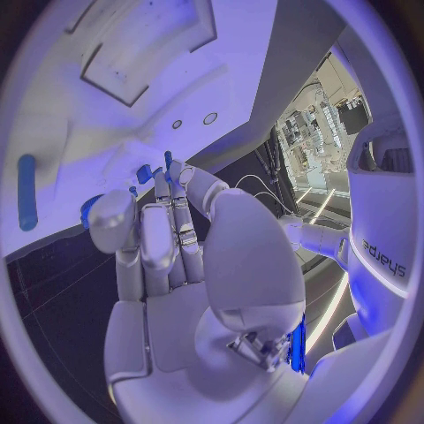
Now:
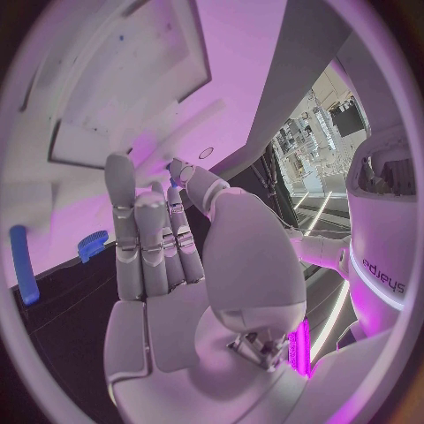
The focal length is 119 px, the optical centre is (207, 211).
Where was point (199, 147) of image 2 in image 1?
[204, 111]
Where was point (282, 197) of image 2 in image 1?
[284, 187]
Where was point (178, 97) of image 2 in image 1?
[188, 47]
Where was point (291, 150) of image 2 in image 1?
[296, 143]
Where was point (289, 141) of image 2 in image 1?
[294, 134]
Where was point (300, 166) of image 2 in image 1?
[305, 160]
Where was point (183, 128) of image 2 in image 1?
[191, 86]
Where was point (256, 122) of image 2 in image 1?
[259, 97]
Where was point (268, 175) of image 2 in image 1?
[271, 161]
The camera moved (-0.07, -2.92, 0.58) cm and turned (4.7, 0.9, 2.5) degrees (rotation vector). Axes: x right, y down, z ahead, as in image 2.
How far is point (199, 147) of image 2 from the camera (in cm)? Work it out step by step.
Same point in image 1: (204, 111)
Lens distortion: too large to triangulate
Depth ≈ 13.1 cm
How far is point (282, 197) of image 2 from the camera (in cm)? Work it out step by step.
Same point in image 1: (284, 187)
Lens distortion: too large to triangulate
Depth ≈ 137.0 cm
